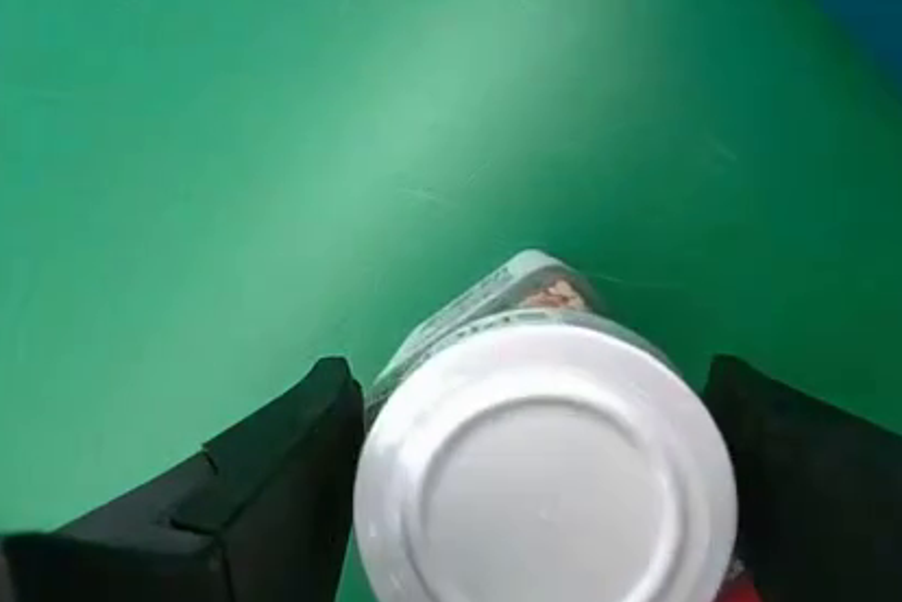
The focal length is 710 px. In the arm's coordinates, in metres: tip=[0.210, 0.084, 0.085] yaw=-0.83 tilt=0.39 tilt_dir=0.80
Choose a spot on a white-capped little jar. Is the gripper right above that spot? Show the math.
White-capped little jar: at (545, 502)
Going straight down, the gripper lands at: (528, 395)
Gap right in the image ~ 0.000 m
Gap up in the image ~ -0.010 m
Image right, in the arm's axes = (cos(yaw), sin(yaw)) = (cos(-0.83), sin(-0.83)) = (0.675, -0.738)
Image up, in the arm's axes = (-sin(yaw), cos(yaw)) = (0.738, 0.675)
Move = gap right * image right + gap up * image up = 0.000 * (0.675, -0.738) + (-0.010) * (0.738, 0.675) = (-0.007, -0.007) m
Goal = tip + move = (0.210, 0.084) + (-0.007, -0.007) = (0.203, 0.077) m
Distance to move = sqrt((-0.007)**2 + (-0.007)**2) = 0.010 m
Lined up (within 0.02 m)? 0.010 < 0.02, so yes
